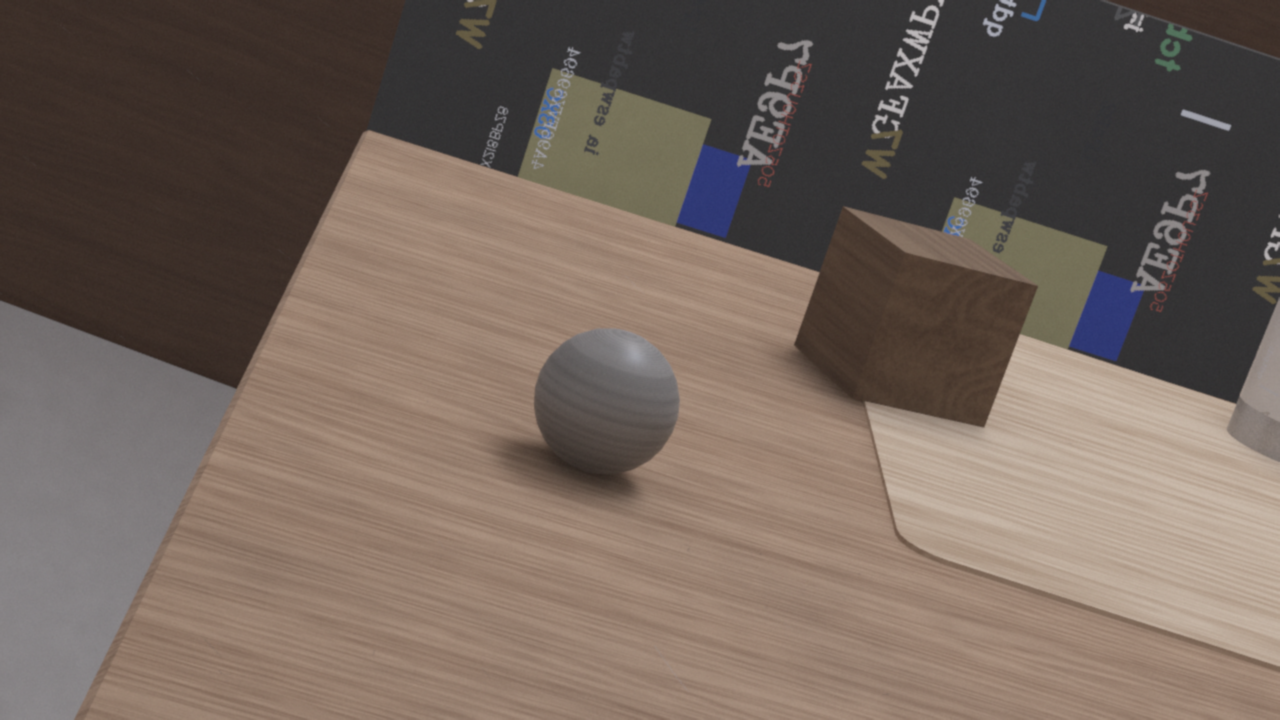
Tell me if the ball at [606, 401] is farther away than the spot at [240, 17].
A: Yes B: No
B
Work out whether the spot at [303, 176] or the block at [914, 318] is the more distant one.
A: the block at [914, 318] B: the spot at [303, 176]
B
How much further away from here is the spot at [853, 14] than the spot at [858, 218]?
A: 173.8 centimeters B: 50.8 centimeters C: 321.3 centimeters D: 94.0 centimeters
B
